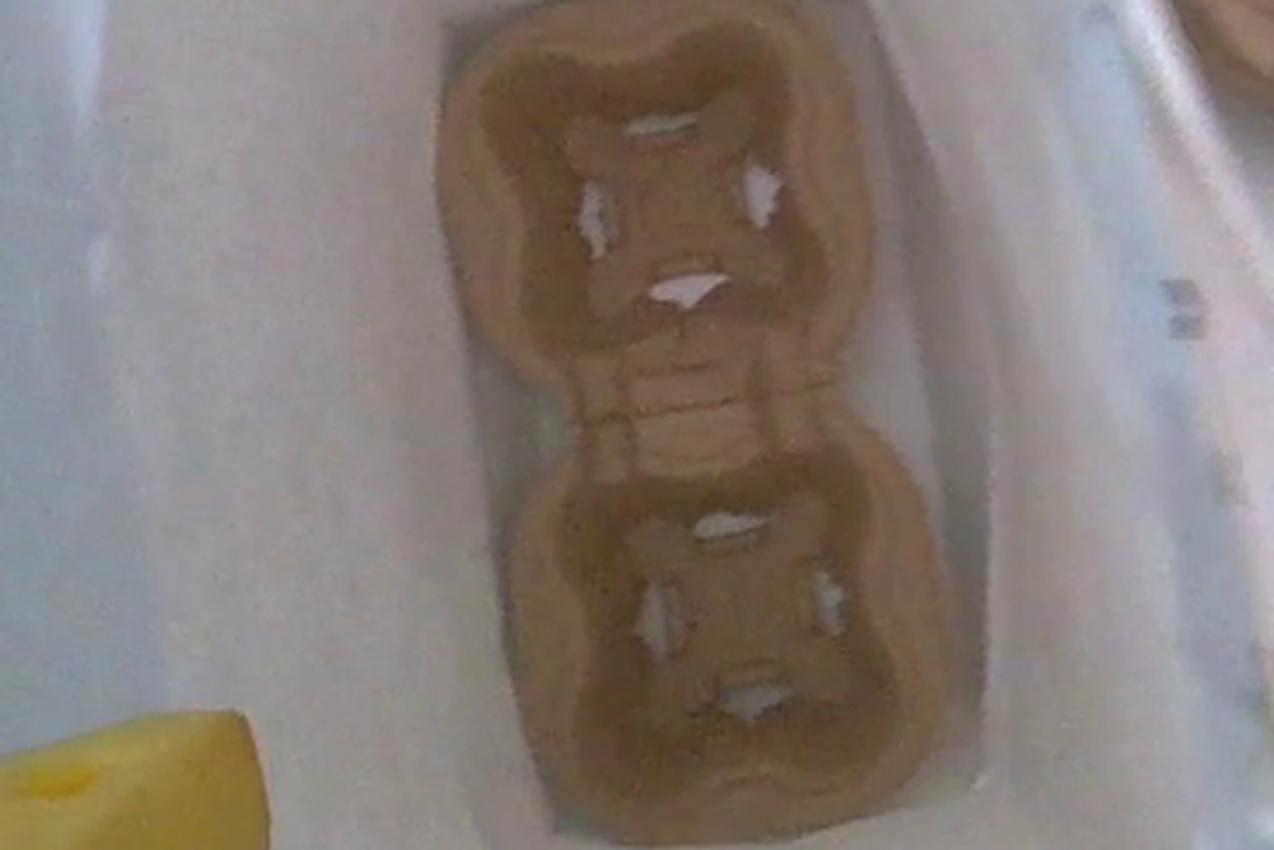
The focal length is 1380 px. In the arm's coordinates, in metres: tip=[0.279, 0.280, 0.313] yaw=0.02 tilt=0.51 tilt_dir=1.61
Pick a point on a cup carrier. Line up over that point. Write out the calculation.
Cup carrier: at (691, 400)
Where the gripper would land: (813, 470)
Offset right in the image: about -0.032 m
Offset up in the image: about 0.018 m
Image right, in the arm's axes = (cos(yaw), sin(yaw)) = (cos(0.02), sin(0.02)) = (1.000, 0.020)
Image up, in the arm's axes = (-sin(yaw), cos(yaw)) = (-0.020, 1.000)
Move = offset right * image right + offset up * image up = -0.032 * (1.000, 0.020) + 0.018 * (-0.020, 1.000) = (-0.032, 0.017) m
Target = tip + move = (0.279, 0.280) + (-0.032, 0.017) = (0.247, 0.297) m
Distance to move = sqrt((-0.032)^2 + 0.017^2) = 0.036 m
Lined up before moving (within 0.02 m)? 0.036 >= 0.02, so no
